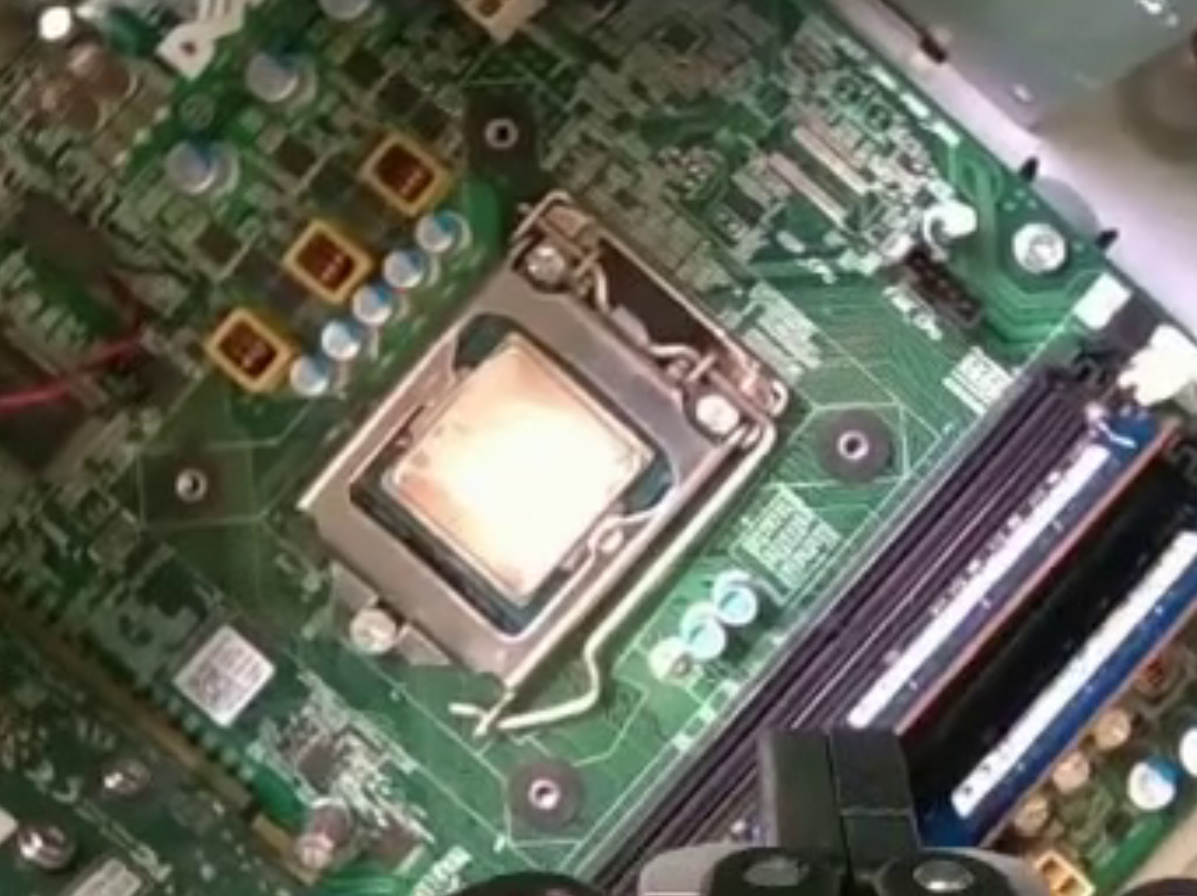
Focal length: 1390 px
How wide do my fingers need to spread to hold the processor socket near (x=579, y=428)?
0.067 metres
